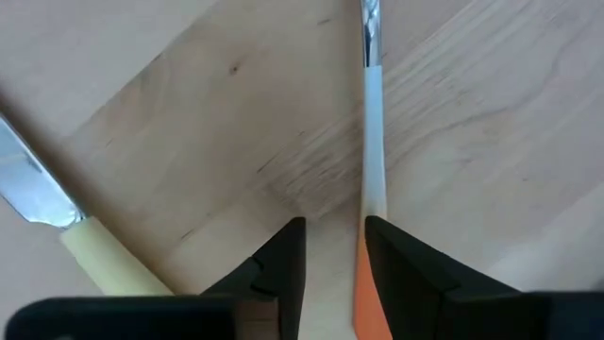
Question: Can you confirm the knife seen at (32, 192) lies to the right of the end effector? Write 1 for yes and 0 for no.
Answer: 0

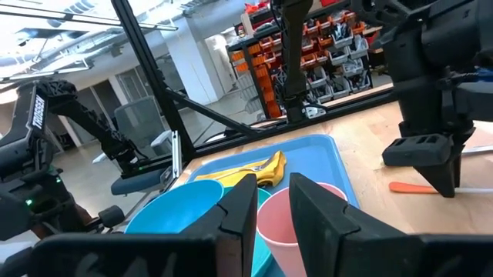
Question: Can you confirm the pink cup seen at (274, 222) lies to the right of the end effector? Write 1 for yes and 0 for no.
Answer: 1

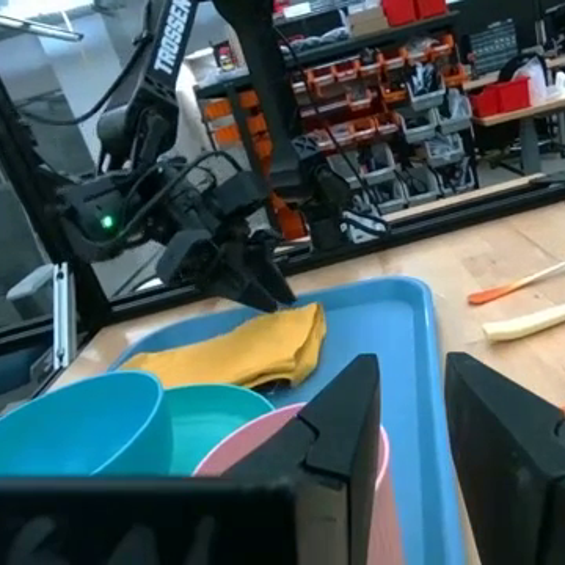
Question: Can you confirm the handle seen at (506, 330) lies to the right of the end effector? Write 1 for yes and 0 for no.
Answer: 1

